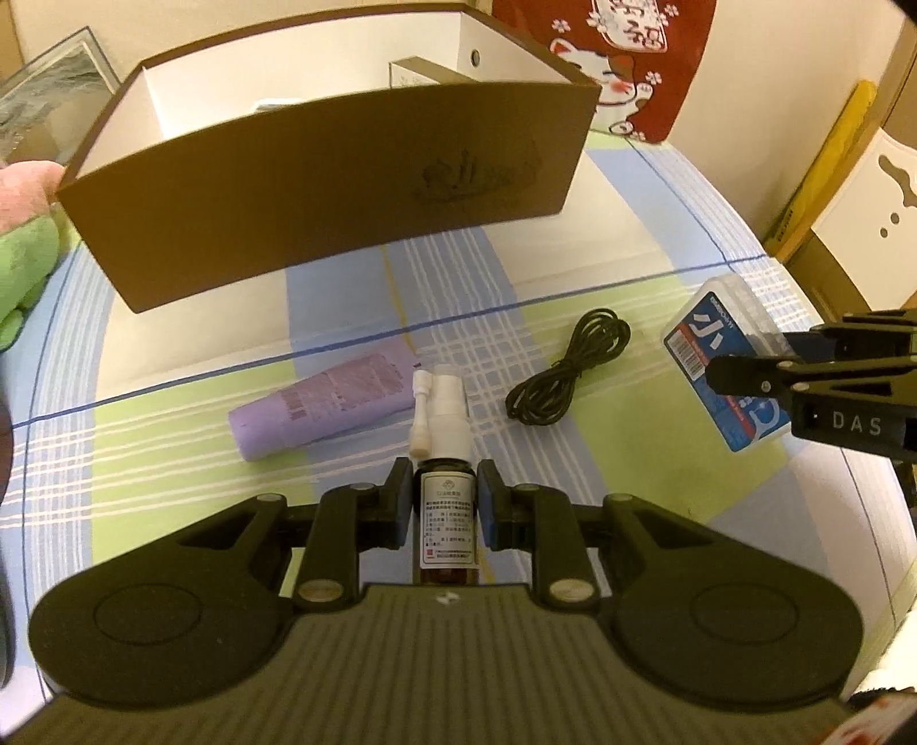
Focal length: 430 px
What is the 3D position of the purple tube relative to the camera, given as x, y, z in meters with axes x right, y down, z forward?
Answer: -0.041, 0.013, 0.219
